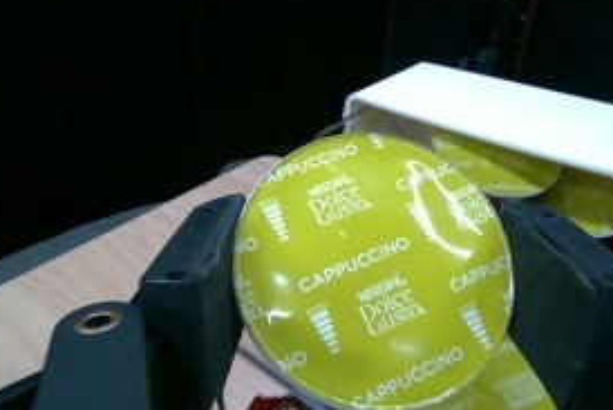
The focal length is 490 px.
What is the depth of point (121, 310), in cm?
6.7
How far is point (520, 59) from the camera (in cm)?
178.5
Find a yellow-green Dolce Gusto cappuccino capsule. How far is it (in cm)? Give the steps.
Position in the image: (374, 256)
Edge pixels: (236, 274), (511, 274)
Size in the image = 511 - 236 = 275 px
True size ≈ 4.6 cm
Depth = focal length × true size / size in the image = 490 × 4.6 / 275 = 8.2 cm
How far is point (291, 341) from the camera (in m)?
0.075
